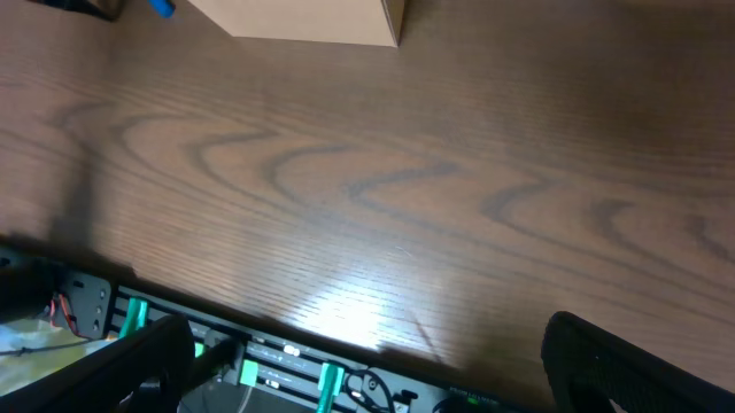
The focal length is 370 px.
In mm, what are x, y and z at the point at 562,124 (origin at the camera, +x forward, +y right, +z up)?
(346, 185, 75)

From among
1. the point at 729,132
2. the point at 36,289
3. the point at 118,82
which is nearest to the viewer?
the point at 729,132

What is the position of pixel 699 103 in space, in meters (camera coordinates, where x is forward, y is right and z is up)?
(0.324, 0.294, 0.089)

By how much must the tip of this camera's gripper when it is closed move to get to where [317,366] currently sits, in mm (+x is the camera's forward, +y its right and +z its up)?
(274, -46, -126)

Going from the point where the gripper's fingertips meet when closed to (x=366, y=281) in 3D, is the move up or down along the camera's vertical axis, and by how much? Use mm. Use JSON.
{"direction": "down", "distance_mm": 44}

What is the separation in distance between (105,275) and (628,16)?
624 mm

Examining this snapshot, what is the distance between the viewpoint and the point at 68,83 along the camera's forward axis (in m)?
0.465

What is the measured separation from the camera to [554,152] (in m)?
0.347

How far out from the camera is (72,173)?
1.513 feet

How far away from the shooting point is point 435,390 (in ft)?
1.117

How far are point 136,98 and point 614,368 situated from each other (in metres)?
0.518

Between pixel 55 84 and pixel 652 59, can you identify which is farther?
pixel 55 84

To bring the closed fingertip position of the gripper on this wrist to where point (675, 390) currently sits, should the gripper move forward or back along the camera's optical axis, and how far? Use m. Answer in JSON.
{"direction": "back", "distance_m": 0.036}

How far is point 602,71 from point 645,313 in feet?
0.731

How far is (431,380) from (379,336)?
0.064 metres

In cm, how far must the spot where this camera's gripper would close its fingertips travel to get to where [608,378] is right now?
5.3

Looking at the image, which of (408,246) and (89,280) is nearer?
(408,246)

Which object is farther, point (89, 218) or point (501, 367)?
point (89, 218)

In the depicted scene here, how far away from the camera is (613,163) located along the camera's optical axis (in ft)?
1.105

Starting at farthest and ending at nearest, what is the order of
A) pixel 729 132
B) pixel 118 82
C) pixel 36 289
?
pixel 118 82 > pixel 36 289 > pixel 729 132

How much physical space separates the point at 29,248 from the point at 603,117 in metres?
0.678

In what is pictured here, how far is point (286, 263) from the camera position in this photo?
15.76 inches

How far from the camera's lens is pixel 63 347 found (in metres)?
0.414

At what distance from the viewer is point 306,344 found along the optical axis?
394 mm

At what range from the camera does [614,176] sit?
336 millimetres

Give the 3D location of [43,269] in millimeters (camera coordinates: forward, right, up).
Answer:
(427, -372, -74)

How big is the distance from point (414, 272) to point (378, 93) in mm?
186
